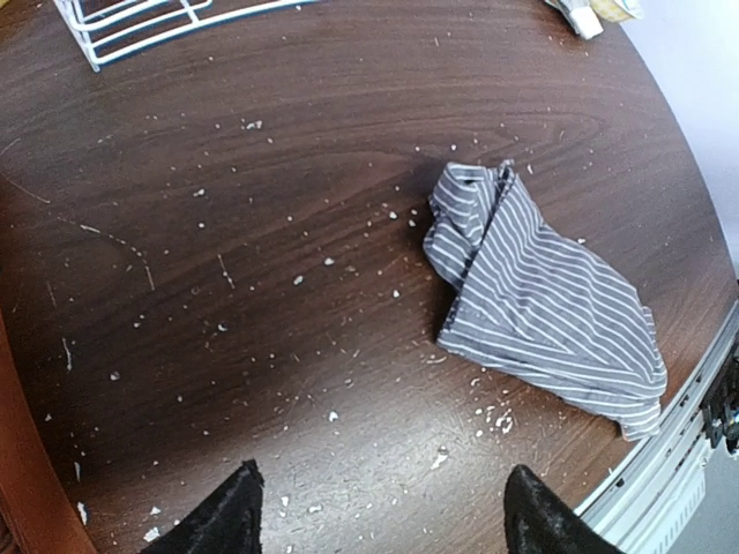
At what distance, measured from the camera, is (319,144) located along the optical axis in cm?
21.0

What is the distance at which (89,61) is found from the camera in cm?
16.6

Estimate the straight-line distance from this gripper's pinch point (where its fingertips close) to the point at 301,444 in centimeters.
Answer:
9.6

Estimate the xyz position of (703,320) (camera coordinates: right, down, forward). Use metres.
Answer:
(0.373, 0.037, 0.340)

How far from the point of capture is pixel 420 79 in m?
0.25

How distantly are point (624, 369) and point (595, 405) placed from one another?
30 millimetres

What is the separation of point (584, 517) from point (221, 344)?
0.28 metres

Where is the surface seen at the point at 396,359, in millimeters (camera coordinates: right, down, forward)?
(9, 38, 203)

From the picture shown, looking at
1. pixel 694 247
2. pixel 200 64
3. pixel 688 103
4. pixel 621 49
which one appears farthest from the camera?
pixel 688 103

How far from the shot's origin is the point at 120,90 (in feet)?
0.56

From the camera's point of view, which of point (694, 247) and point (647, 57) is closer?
point (694, 247)

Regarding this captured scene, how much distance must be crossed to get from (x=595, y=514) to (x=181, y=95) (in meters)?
0.41

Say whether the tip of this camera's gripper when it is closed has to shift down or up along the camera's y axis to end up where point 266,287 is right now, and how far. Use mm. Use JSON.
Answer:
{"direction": "up", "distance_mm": 52}

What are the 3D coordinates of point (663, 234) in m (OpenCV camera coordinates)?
(0.294, -0.056, 0.328)

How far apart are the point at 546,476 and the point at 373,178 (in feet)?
0.73

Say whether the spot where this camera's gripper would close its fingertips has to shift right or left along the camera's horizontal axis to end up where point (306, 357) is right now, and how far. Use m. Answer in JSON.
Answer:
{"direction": "left", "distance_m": 0.037}

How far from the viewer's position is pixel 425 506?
0.19 metres

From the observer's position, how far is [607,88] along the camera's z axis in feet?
1.14

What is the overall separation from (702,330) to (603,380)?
269 mm

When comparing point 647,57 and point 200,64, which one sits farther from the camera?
point 647,57

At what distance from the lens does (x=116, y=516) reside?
0.448ft

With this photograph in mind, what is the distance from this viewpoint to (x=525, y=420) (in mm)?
226

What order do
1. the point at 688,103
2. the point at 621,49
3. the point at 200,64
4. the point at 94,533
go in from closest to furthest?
the point at 94,533 < the point at 200,64 < the point at 621,49 < the point at 688,103

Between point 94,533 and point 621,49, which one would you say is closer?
point 94,533

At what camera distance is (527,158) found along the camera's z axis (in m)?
0.27

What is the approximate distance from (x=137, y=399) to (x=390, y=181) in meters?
0.18

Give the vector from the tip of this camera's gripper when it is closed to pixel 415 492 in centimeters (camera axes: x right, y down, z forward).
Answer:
(1.8, 6.0, 9.9)
